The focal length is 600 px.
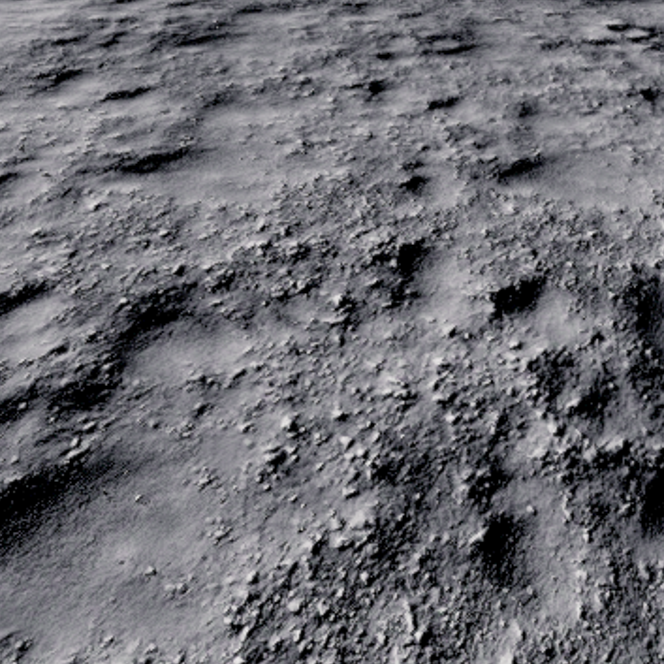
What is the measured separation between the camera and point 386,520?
11.8 feet

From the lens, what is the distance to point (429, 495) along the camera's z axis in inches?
146

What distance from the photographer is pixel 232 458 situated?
3950 mm

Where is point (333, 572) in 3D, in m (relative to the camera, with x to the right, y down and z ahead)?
(0.03, 1.34, 3.40)

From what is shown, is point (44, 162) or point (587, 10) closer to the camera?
point (44, 162)

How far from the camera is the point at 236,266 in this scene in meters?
5.39

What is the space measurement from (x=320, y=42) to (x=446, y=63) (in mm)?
2101

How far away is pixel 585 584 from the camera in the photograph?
3.29 meters

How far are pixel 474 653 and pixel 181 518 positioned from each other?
1800 millimetres

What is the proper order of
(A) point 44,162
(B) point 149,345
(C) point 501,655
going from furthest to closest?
(A) point 44,162, (B) point 149,345, (C) point 501,655

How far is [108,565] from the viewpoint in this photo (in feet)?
11.5

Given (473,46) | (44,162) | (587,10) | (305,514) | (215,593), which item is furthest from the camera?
(587,10)

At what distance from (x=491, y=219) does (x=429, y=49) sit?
5.12 metres

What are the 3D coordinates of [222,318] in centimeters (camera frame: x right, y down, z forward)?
(-82, -11, 490)

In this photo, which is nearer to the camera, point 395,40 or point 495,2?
point 395,40

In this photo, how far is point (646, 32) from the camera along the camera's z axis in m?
10.8

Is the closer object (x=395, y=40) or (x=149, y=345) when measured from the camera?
(x=149, y=345)

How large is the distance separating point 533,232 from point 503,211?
44cm

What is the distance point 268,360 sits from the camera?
456 centimetres

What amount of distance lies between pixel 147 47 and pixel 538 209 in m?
6.59

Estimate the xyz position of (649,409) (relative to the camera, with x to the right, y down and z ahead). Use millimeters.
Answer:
(2333, 565, 4142)

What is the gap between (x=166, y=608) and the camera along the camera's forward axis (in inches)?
130

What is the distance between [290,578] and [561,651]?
149cm
